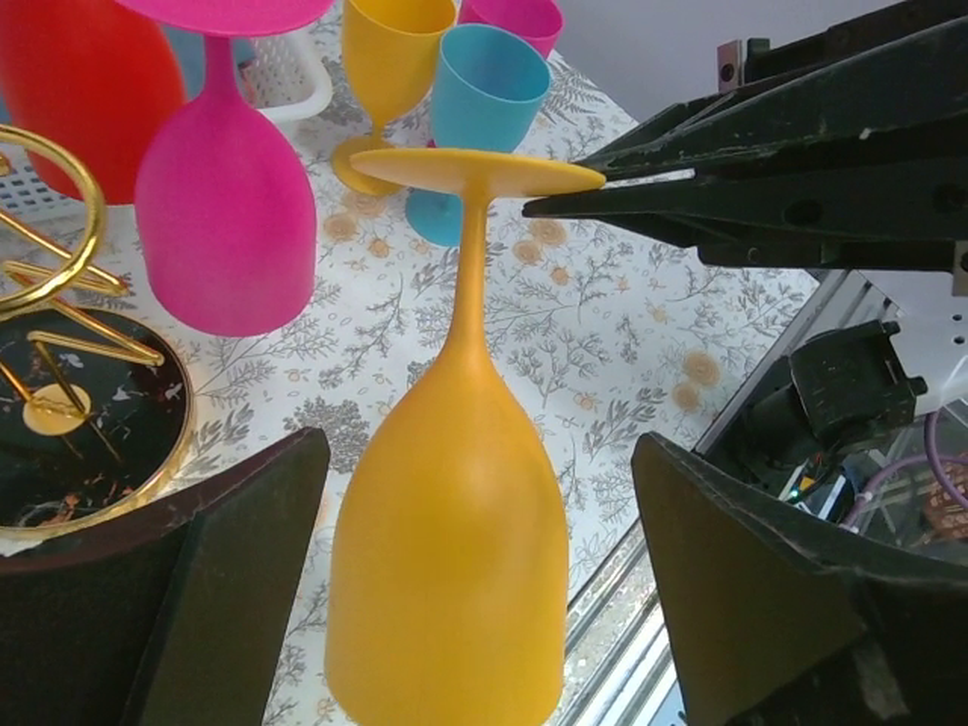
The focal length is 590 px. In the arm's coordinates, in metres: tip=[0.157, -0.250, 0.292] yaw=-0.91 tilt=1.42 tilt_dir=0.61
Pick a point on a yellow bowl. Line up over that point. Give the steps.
Yellow bowl: pixel (454, 515)
Going straight down, the gripper lands at: (454, 467)
Error right in the image ≈ 0.001 m
Error up in the image ≈ -0.011 m
Image right, in the arm's axes = (cos(yaw), sin(yaw)) = (cos(-0.91), sin(-0.91)) = (0.614, -0.790)
Image up, in the arm's axes = (-sin(yaw), cos(yaw)) = (0.790, 0.614)
Move = error right * image right + error up * image up = 0.001 * (0.614, -0.790) + (-0.011) * (0.790, 0.614) = (-0.008, -0.008) m
New position = tip + move = (0.157, -0.250) + (-0.008, -0.008) = (0.149, -0.258) m
Length of the move = sqrt((-0.008)^2 + (-0.008)^2) = 0.011 m
Lined up before the move (within 0.02 m)? 0.011 < 0.02, so yes
